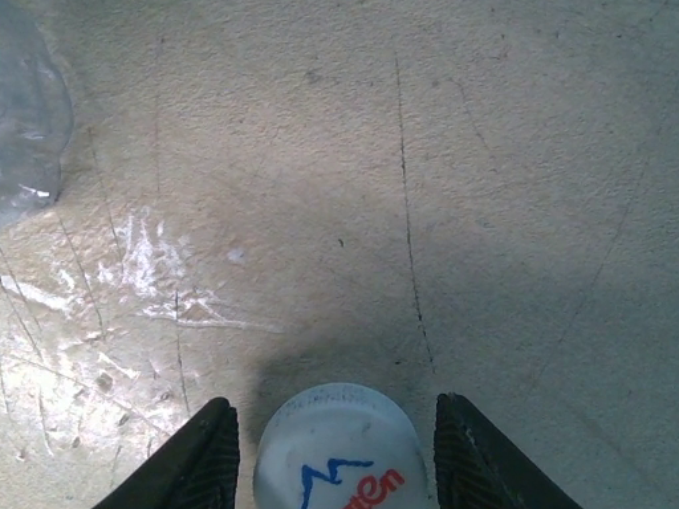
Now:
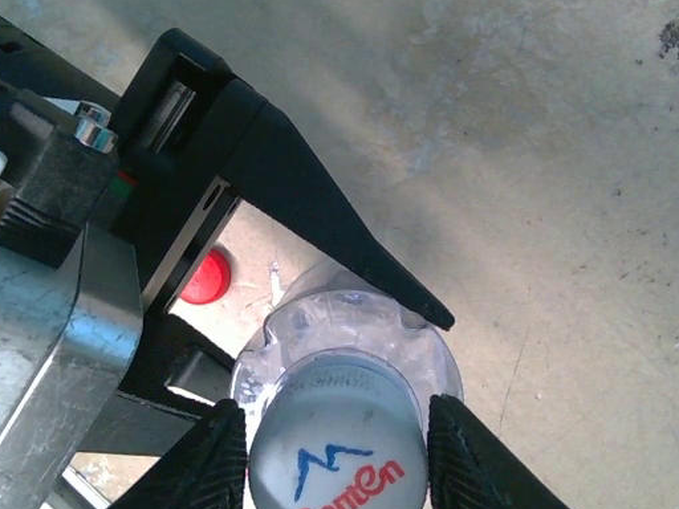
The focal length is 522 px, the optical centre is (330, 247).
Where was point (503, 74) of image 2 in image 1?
out of view
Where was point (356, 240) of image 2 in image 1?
moved
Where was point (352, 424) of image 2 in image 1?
moved
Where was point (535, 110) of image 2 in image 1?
out of view
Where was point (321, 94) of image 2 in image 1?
out of view
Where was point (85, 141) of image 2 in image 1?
moved
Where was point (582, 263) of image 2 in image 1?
out of view
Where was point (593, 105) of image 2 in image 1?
out of view
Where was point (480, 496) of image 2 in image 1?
on the gripper
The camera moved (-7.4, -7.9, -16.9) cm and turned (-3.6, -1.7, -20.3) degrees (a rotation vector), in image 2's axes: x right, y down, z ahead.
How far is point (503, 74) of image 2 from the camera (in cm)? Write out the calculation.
Match in image 1: out of view, so can't triangulate
Depth by eye ≈ 26.1 cm
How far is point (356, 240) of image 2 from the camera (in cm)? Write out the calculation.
Match in image 1: it moved, so can't triangulate
Depth by eye ≈ 12.7 cm
